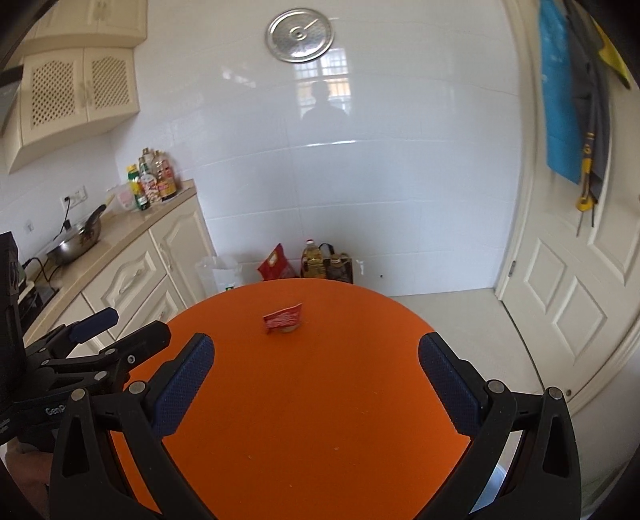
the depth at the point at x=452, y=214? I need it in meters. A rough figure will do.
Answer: about 1.13 m
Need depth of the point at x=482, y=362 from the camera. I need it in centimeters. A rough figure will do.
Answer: about 96 cm
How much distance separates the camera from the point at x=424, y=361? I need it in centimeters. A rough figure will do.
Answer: about 10 cm
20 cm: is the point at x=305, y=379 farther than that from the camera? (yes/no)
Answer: yes
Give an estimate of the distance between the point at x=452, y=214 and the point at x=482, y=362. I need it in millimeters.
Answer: about 784 mm
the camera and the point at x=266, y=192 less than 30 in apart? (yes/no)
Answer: no
